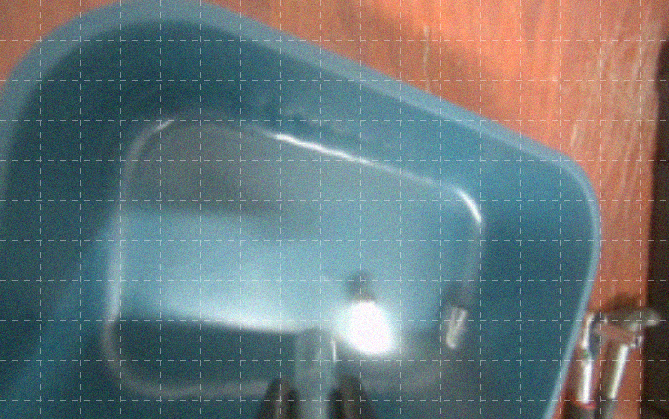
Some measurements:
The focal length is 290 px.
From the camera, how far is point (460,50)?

190mm, roughly.

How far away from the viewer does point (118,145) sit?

The camera is 121mm from point (118,145).

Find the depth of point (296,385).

The depth is 85mm.

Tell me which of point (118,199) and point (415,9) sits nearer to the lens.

Point (118,199) is closer to the camera.

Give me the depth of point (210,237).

Estimated at 145mm.

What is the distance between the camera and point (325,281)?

I'd say 172mm.

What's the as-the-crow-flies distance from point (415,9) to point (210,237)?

Approximately 168mm.

